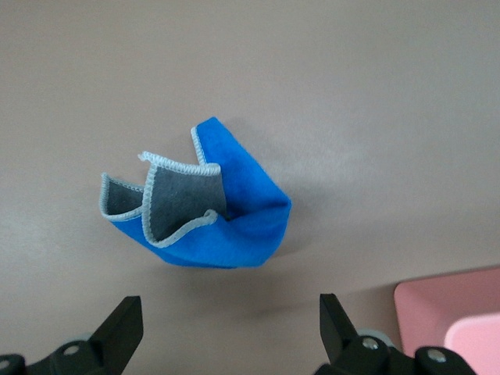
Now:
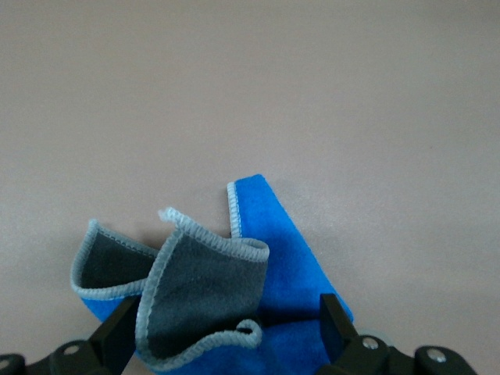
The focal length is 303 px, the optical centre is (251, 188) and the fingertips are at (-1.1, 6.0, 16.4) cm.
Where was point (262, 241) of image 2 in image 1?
[217, 163]
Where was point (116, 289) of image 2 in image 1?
[129, 210]
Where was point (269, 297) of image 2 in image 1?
[233, 200]
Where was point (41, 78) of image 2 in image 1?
[36, 79]
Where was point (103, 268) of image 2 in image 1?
[120, 204]
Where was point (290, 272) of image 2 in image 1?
[243, 180]
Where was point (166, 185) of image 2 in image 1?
[150, 140]
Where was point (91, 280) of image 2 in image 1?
[113, 211]
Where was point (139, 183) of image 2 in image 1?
[130, 142]
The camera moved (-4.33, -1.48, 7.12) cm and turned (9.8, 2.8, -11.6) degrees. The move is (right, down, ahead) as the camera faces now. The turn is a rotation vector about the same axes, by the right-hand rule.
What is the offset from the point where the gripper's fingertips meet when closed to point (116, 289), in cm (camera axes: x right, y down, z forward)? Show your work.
In image 1: (129, 210)
Lens distortion: small
Without the rotation = (129, 210) rotated by (-9.8, -2.8, 11.6) degrees = (101, 236)
Shift in y = 236 - 289 = -53 px
Pixels from centre = 236 - 188 = 48 px
Depth = (focal length * move down - pixels from centre * move ahead) / shift = (303 * (-1.48) - 48 * 7.12) / (-53) = (-448.44 - 341.76) / (-53) = -790.2 / (-53) = 14.9 cm
Right of the camera = (x - centre x) * depth / focal length = (116 - 251) * 14.9 / 303 = -6.6 cm
Down from the camera = (y - centre y) * depth / focal length = (289 - 188) * 14.9 / 303 = 5.0 cm
Offset = (right, down, depth) - fingertips = (-6.6, 5.0, 14.9) - (-1.1, 6.0, 16.4) = (-5.5, -1.0, -1.5) cm
If I closed now, would that point be between the fingertips? no
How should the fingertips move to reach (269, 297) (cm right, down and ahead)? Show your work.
In image 1: (233, 200)
Lens distortion: small
Without the rotation = (233, 200) rotated by (-9.8, -2.8, 11.6) degrees = (210, 247)
Shift in x = 210 - 269 = -59 px
Pixels from centre = 210 - 251 = -41 px
Depth = (focal length * move right - pixels from centre * move ahead) / shift = (303 * (-4.33) - (-41) * 7.12) / (-59) = (-1311.99 - (-291.92)) / (-59) = -1020.07 / (-59) = 17.3 cm
Right of the camera = (x - centre x) * depth / focal length = (269 - 251) * 17.3 / 303 = 1.0 cm
Down from the camera = (y - centre y) * depth / focal length = (297 - 188) * 17.3 / 303 = 6.2 cm
Offset = (right, down, depth) - fingertips = (1.0, 6.2, 17.3) - (-1.1, 6.0, 16.4) = (2.1, 0.2, 0.9) cm
If I closed now, would that point be between the fingertips? maybe
